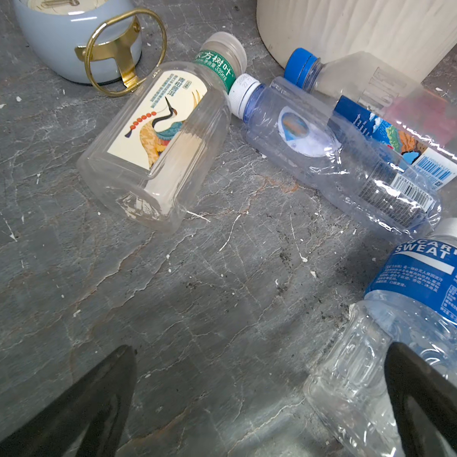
L/R of the blue-labelled bottle at (x=430, y=301) w.r.t. gripper = right
gripper lateral delta to the crane-labelled bottle at (x=157, y=138) = left: 2.4 in
the blue-capped bottle at (x=371, y=83) vs the blue-tinted bottle at (x=331, y=154) gripper proximity = the blue-tinted bottle
depth of the crane-labelled bottle at (x=157, y=138) = 6.0 in
fingers to the blue-labelled bottle at (x=430, y=301) forward along the tool axis = 1.7 in
